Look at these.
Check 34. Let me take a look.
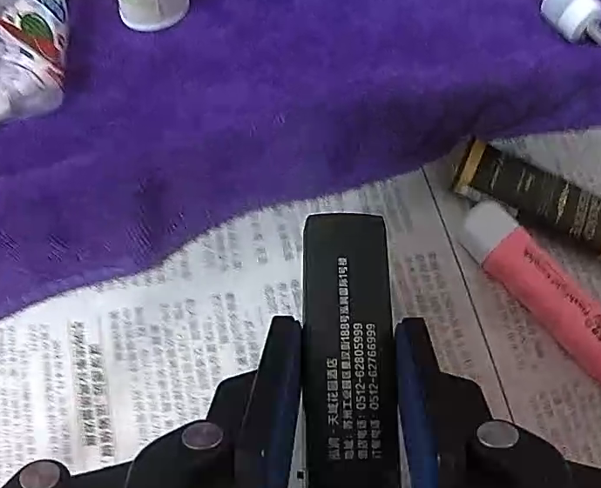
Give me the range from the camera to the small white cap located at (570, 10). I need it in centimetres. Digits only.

18.6

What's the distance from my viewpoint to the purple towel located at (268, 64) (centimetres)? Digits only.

18.8

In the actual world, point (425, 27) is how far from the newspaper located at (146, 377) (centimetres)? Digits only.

16.6

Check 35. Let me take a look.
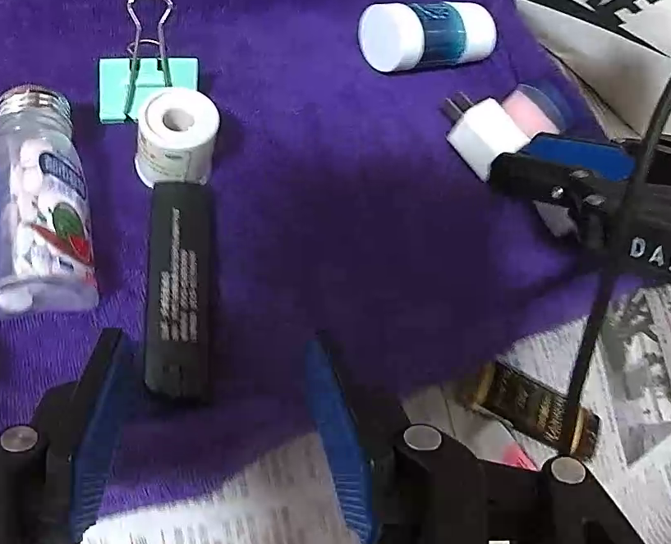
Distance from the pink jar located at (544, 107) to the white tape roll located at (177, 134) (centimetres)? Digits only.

19.1

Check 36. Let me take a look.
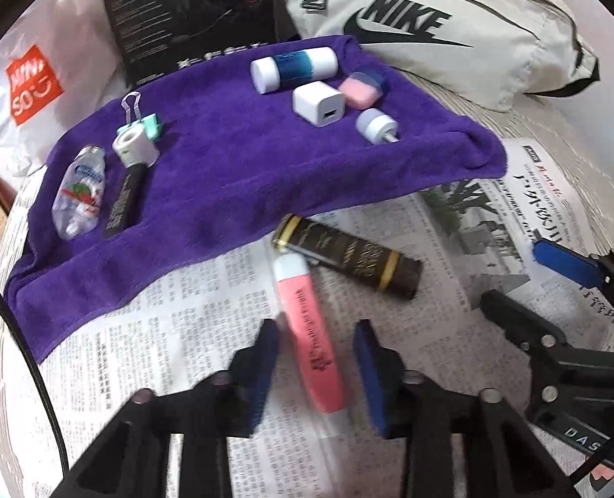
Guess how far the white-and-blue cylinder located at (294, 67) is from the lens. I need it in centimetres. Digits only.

19.9

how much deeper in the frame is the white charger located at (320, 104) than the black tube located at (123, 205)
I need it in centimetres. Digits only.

2.3

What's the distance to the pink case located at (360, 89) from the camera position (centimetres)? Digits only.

18.6

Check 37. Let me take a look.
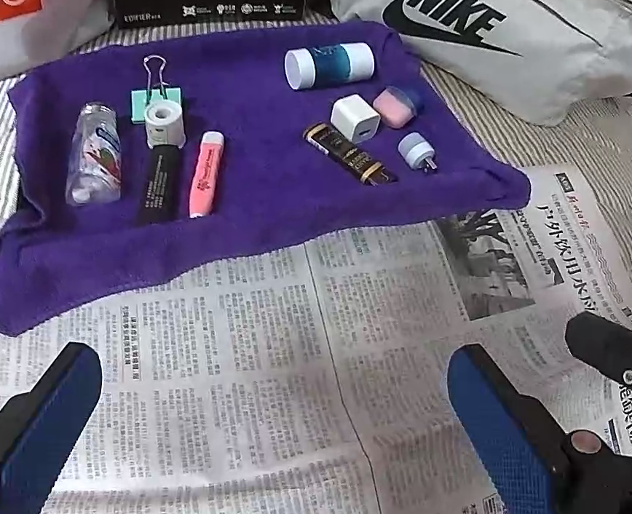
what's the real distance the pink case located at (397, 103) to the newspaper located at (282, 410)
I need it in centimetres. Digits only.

25.2

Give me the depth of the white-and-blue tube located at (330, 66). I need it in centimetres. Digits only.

35.5

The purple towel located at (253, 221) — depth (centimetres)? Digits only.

25.9

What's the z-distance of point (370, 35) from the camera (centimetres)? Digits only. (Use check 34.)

19.6

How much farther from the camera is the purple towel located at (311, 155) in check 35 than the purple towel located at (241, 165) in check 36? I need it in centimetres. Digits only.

3.8

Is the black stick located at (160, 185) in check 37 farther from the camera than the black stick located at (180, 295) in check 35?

Yes.

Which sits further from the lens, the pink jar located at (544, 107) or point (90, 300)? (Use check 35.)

pink jar located at (544, 107)

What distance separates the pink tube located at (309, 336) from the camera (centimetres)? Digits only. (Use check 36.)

11.4

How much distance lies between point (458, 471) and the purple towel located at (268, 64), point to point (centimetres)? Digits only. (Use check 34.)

15.7

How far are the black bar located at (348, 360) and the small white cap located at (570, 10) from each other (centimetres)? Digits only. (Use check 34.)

17.5

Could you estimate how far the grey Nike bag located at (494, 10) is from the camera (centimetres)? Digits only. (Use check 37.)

34.4

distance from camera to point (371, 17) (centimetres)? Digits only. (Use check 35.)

23.0

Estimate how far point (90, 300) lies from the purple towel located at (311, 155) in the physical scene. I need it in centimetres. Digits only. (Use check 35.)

10.9

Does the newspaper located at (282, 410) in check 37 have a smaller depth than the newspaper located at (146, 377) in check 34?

No.

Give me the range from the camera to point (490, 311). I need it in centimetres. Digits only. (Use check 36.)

11.4

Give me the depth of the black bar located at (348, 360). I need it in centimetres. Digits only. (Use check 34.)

11.3

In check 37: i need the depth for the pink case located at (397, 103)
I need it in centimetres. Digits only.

34.7

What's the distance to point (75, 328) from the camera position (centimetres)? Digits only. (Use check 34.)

14.9

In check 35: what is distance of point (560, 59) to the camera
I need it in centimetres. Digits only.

33.0

